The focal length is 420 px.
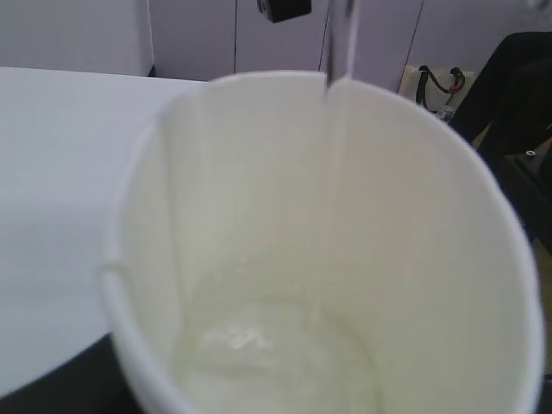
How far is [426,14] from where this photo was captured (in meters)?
2.232

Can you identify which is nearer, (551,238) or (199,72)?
(551,238)

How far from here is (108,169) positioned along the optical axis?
0.325m

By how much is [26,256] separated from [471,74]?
2610mm

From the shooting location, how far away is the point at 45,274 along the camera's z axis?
240 mm

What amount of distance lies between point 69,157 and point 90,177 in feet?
0.111

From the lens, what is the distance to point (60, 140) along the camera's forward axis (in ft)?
1.153

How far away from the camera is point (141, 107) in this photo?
1.344 ft

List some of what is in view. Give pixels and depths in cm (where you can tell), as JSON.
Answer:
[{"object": "cup", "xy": [388, 216]}, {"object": "bag", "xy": [435, 82], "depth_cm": 240.9}]

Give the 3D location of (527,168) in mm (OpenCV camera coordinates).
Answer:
(184, -18, 313)

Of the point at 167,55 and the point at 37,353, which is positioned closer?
the point at 37,353

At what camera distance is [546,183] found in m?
0.300

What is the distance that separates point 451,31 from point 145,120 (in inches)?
90.90

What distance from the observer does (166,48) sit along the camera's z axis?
2.087 metres

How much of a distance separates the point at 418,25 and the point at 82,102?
87.60 inches

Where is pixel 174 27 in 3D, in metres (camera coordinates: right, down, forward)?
(-0.485, -0.793, 2.042)

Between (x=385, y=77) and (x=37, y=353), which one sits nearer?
(x=37, y=353)

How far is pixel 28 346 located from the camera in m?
0.206
